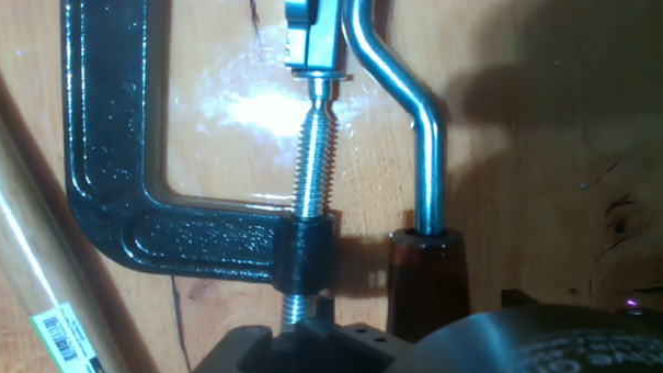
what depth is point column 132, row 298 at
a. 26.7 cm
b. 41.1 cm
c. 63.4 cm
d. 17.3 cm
a. 26.7 cm

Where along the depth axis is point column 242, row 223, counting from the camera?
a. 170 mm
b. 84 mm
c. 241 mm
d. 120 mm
c. 241 mm

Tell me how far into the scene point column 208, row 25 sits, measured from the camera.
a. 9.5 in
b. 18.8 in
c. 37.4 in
a. 9.5 in

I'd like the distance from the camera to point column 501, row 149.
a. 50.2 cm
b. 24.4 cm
b. 24.4 cm

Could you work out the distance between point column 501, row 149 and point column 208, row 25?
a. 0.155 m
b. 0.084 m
a. 0.155 m

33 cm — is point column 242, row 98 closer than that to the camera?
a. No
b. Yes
b. Yes

